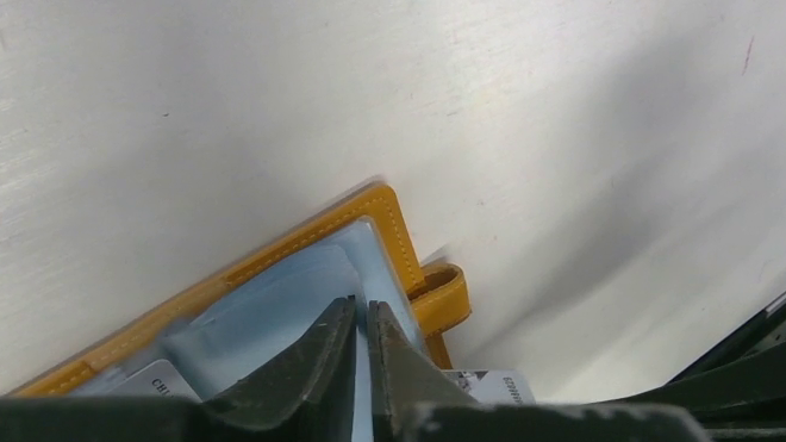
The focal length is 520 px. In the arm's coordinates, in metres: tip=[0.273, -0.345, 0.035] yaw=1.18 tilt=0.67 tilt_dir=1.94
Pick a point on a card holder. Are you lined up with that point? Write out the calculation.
Card holder: at (435, 287)
Where the gripper would land if it went straight down: (338, 283)
Error right in the picture ≈ 0.041 m
Error up in the picture ≈ -0.016 m
Picture right, in the arm's axes = (cos(yaw), sin(yaw)) = (cos(1.18), sin(1.18)) = (0.381, 0.925)
Picture up, in the arm's axes = (-sin(yaw), cos(yaw)) = (-0.925, 0.381)
Move = error right × picture right + error up × picture up = 0.041 × (0.381, 0.925) + (-0.016) × (-0.925, 0.381) = (0.030, 0.032) m
Target = tip + move = (0.273, -0.345) + (0.030, 0.032) = (0.303, -0.313) m
Distance to move = √(0.030² + 0.032²) = 0.044 m
Lined up (within 0.02 m)? 0.044 ≥ 0.02, so no
